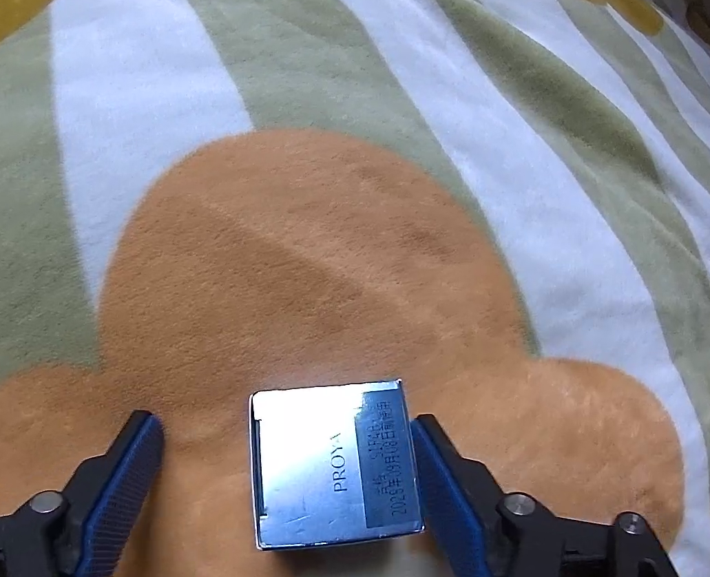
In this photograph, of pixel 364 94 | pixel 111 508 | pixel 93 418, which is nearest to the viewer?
pixel 111 508

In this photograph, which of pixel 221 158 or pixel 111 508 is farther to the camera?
pixel 221 158

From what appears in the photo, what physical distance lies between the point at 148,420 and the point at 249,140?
9.2 cm

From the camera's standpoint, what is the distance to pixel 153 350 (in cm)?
10.7

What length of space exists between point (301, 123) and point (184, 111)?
40 millimetres

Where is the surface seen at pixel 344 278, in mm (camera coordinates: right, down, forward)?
(-3, -3, 128)

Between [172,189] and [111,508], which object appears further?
[172,189]

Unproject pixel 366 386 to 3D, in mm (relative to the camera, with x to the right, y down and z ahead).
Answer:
(3, 23, 97)

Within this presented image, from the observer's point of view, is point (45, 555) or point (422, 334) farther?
point (422, 334)

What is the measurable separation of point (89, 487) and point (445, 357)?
106mm

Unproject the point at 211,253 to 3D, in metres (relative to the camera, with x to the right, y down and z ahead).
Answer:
(-0.041, -0.010, 0.117)

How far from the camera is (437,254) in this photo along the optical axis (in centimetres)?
14.1

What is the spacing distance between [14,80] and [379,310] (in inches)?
6.61

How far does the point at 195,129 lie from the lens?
0.126 metres

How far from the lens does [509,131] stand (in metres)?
0.176

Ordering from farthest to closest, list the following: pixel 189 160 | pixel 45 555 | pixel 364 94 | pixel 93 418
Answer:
pixel 364 94 → pixel 189 160 → pixel 93 418 → pixel 45 555

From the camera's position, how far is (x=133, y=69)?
128 mm

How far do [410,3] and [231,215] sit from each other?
0.552 feet

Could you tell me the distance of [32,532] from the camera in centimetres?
5.2

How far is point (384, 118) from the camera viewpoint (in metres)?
0.154

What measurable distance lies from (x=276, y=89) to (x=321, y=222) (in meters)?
0.056

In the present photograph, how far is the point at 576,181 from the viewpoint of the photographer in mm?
175

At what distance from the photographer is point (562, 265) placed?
0.507 feet
